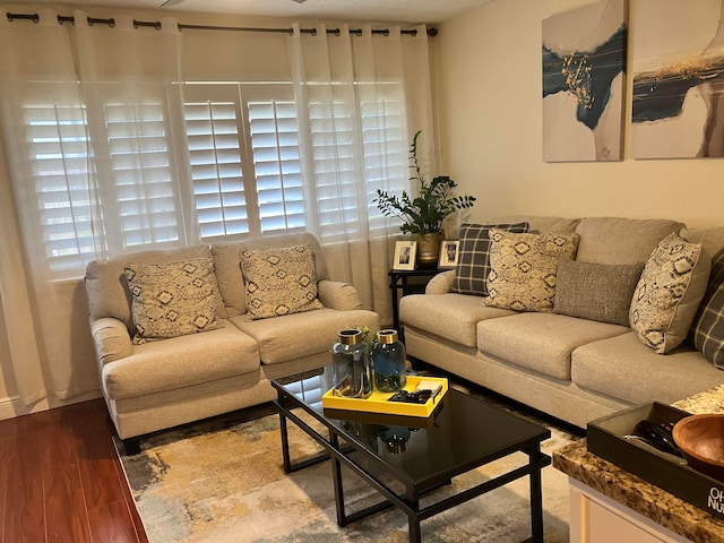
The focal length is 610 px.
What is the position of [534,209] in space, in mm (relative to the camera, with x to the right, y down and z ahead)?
(1178, -421, 4184)

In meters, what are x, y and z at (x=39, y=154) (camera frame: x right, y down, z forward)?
(-1.89, -0.69, 3.59)

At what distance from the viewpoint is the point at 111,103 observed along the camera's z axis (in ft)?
12.2

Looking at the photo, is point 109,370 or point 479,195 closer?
point 109,370

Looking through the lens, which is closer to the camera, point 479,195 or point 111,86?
point 111,86

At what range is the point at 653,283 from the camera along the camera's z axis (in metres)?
2.69

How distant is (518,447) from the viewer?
6.63 ft

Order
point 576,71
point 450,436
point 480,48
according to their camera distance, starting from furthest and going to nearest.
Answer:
1. point 480,48
2. point 576,71
3. point 450,436

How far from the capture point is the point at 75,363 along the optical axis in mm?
3842

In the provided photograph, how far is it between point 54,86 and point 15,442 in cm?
204

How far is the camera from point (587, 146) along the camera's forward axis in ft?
12.0

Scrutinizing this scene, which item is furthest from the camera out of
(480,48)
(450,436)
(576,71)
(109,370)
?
(480,48)

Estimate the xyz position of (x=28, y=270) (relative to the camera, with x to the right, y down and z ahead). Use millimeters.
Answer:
(-2002, -3, 3684)

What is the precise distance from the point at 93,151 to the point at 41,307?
0.99 metres

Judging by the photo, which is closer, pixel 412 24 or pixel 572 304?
pixel 572 304

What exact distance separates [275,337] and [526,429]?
5.37ft

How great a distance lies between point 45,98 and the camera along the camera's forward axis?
3572mm

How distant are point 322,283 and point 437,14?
2.12 m

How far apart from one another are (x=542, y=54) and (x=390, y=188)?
143cm

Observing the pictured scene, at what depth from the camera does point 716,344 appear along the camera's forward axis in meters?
2.38

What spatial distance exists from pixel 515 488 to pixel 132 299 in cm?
236

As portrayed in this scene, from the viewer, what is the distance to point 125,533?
95.7 inches

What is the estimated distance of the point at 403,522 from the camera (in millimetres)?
2365
